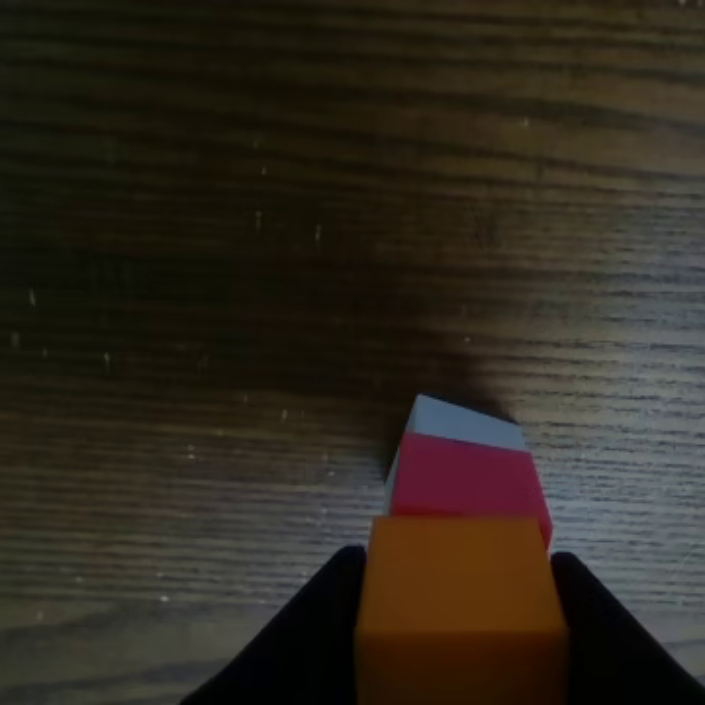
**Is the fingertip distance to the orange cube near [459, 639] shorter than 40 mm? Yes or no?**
yes

